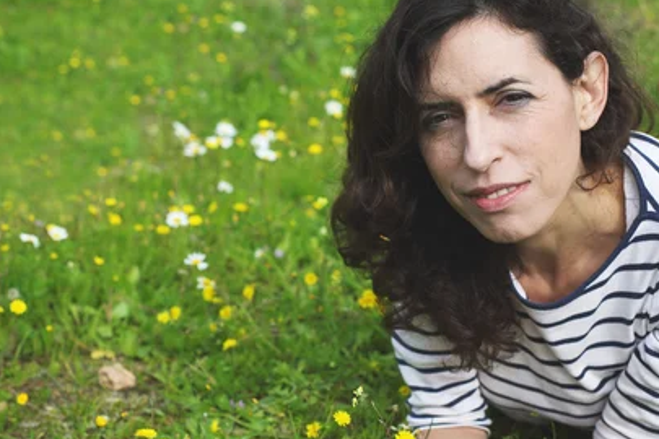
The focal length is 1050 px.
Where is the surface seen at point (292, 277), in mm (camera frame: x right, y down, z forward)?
(-130, 201, 3636)

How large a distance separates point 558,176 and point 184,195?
2142 mm

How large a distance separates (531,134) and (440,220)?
1.45ft

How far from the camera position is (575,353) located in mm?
2481

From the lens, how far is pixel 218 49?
600cm

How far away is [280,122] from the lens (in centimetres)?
486

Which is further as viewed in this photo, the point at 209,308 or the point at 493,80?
the point at 209,308

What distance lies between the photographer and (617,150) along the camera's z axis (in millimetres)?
2340

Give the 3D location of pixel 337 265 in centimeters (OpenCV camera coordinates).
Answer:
(3, 16, 366)

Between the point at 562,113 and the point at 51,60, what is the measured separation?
4.45m

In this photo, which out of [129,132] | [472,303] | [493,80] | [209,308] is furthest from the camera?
[129,132]

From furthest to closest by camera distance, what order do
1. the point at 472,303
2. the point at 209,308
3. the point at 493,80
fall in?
the point at 209,308, the point at 472,303, the point at 493,80

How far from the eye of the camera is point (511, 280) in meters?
2.48

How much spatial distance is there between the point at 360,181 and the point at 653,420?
34.6 inches

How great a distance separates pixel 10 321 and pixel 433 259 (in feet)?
4.88

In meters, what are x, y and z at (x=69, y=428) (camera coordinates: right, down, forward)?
(-0.74, 0.59, 2.96)

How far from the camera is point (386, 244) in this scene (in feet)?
8.37

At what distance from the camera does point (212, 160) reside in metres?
4.41

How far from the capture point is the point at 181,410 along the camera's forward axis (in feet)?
10.1

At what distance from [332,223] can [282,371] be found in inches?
24.8

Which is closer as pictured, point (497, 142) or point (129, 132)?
point (497, 142)

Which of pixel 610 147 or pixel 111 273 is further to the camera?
pixel 111 273

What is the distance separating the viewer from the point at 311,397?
9.94 feet
